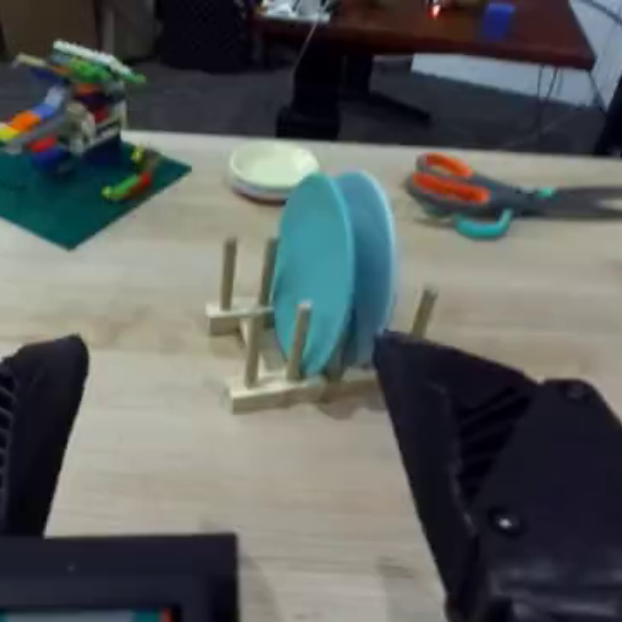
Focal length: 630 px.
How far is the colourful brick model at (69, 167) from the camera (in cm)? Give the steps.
True size ≈ 15.4 cm
Edge pixels: (28, 228), (133, 72)
Apparent size = sqrt((133 - 28)^2 + (228 - 72)^2) = 188 px
Distance from the camera = focal length * true size / apparent size = 630 * 15.4 / 188 = 51.6 cm
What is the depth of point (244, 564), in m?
0.301
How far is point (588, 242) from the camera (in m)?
0.522
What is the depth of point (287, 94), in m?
2.932
